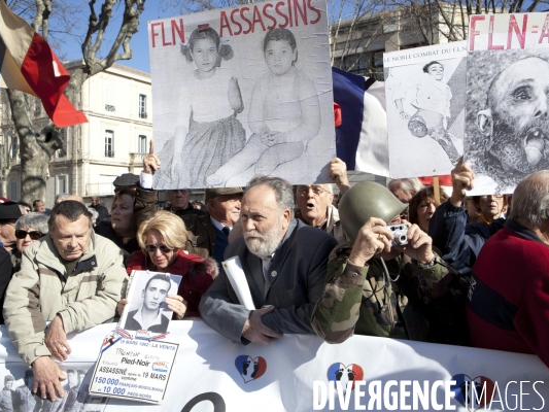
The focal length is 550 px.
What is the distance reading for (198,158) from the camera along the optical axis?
149 inches

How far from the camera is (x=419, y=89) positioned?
418 cm

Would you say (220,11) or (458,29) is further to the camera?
(458,29)

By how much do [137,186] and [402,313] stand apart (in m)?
2.72

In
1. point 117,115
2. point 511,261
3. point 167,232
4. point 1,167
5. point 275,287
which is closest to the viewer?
point 511,261

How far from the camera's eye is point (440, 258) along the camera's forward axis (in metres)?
2.69

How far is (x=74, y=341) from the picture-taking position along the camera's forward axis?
3161mm

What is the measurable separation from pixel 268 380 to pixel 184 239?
3.73 feet

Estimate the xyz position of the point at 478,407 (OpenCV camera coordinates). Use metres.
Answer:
(0.89, 0.88, 2.43)

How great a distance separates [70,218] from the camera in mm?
3239

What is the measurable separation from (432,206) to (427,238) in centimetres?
143

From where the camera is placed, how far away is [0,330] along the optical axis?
330cm

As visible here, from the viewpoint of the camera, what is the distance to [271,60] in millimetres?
3643

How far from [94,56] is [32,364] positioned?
1097 centimetres

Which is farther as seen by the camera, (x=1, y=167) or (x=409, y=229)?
(x=1, y=167)

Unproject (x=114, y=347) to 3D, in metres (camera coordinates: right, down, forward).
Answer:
(-0.88, 0.78, 3.03)

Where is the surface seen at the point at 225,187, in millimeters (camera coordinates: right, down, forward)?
(-361, -132, 4045)

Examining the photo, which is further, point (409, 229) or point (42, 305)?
point (42, 305)

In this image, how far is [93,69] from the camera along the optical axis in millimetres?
12551

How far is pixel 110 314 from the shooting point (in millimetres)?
3205

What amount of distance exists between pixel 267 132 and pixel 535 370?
2105mm

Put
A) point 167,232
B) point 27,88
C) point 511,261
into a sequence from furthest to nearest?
1. point 27,88
2. point 167,232
3. point 511,261

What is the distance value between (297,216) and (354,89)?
1.26 m
